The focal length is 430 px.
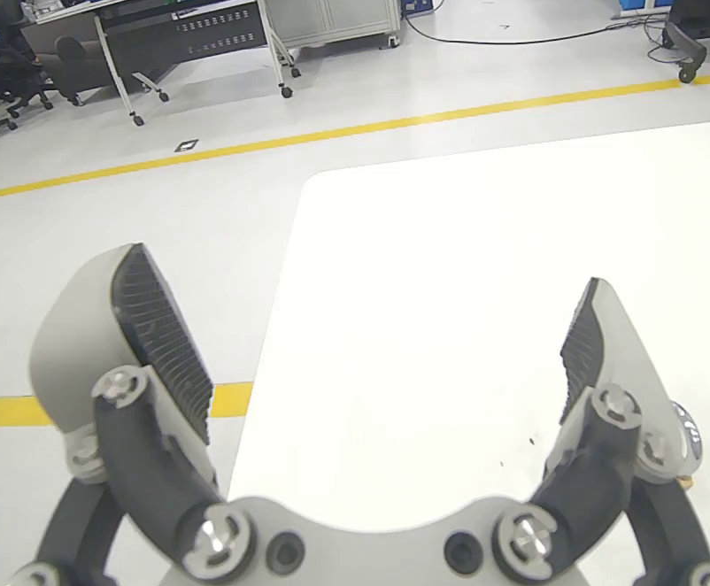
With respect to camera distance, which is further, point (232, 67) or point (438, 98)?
point (232, 67)

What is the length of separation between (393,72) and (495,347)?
8.253ft

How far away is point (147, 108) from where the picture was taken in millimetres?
2835

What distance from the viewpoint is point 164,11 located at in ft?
7.560

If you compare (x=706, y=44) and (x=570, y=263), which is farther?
(x=706, y=44)

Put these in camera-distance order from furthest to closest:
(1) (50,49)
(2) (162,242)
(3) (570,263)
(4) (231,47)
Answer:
(1) (50,49)
(4) (231,47)
(2) (162,242)
(3) (570,263)

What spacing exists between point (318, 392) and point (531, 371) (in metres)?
0.159

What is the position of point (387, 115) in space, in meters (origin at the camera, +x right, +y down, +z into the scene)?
(0.162, -0.899, 2.080)

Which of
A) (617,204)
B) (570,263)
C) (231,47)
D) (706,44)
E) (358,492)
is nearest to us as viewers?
(358,492)

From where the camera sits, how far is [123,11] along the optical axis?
2352mm

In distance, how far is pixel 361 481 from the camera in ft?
0.926

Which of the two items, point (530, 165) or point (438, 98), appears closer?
point (530, 165)

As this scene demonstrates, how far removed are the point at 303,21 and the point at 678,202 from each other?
299.8 centimetres

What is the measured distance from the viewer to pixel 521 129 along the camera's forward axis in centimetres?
174.1

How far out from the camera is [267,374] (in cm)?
35.0

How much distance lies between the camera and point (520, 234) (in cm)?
39.1

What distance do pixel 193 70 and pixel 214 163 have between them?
5.507 ft

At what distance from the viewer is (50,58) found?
302.7 cm

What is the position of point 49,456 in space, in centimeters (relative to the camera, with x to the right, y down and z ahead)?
(-80.4, 42.9, 115.0)

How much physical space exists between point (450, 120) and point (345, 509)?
76.54 inches

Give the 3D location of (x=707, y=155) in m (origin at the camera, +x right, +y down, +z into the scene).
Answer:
(0.372, -0.144, 0.402)

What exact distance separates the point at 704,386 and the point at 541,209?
8.18 inches

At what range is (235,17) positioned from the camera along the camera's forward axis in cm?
231.3
